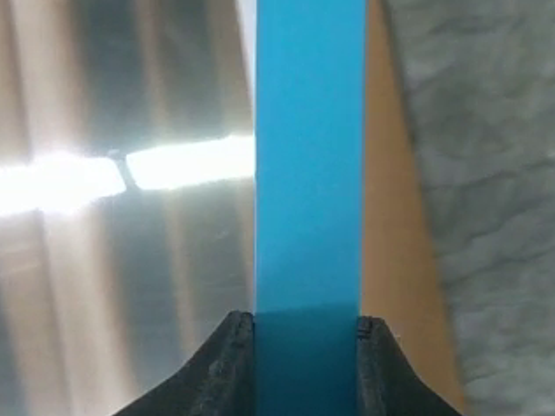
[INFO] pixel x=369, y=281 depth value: 21 cm
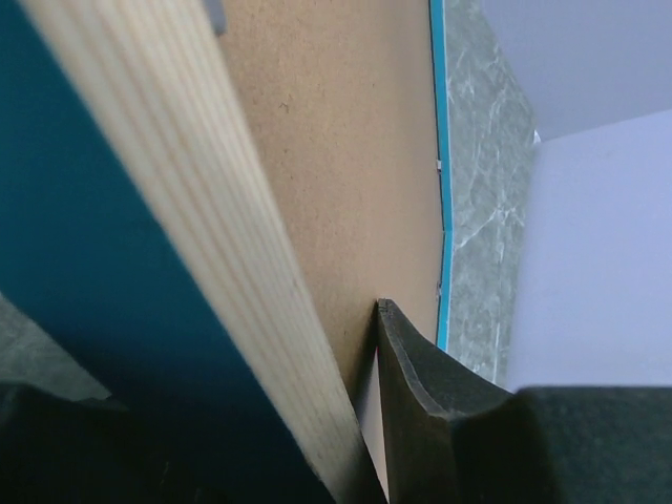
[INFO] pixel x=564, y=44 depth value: 64 cm
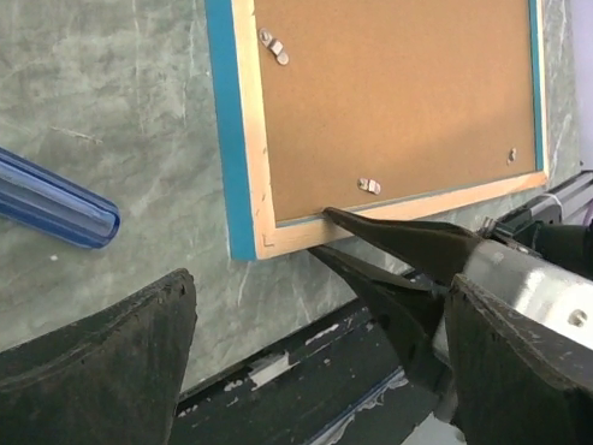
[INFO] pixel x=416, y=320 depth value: 22 cm
